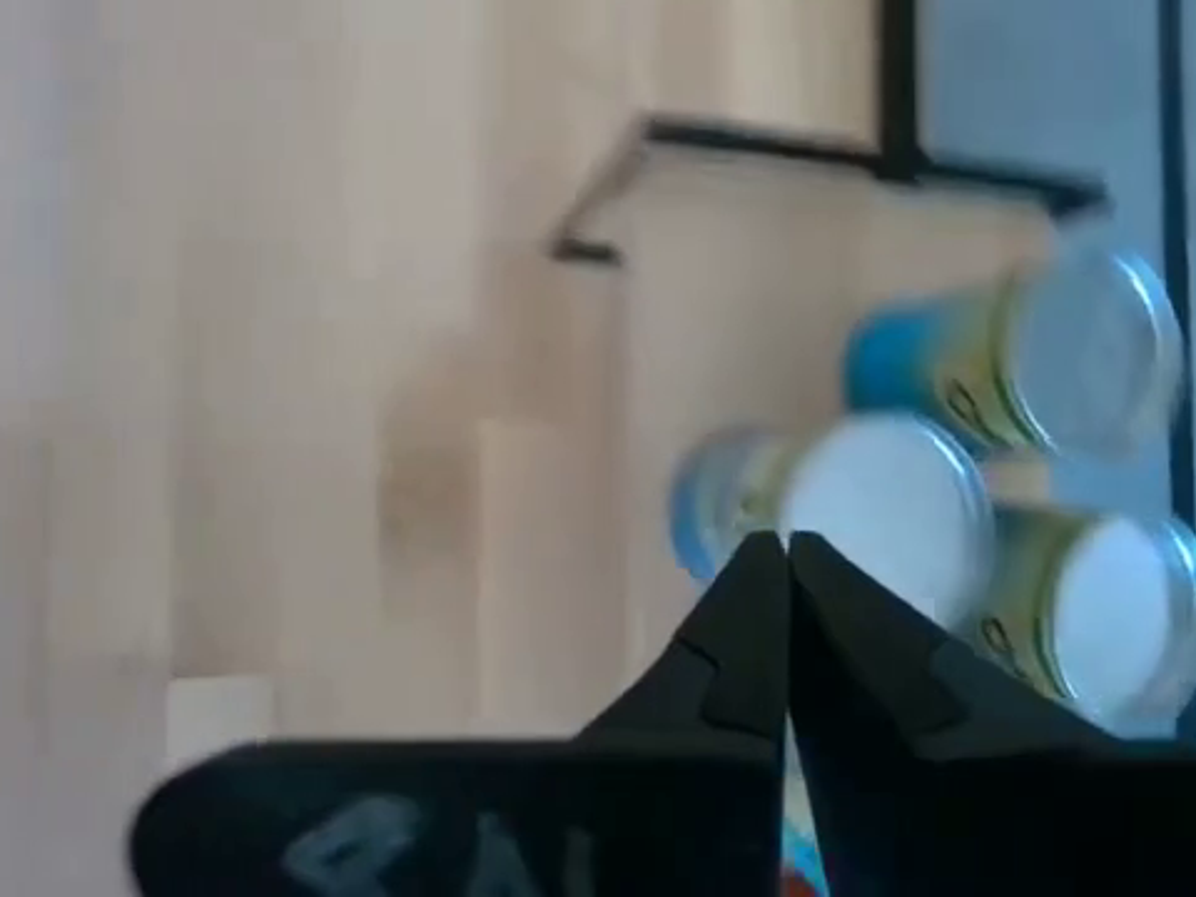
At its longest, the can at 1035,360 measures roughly 117 mm.
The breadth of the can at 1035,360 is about 54 mm.
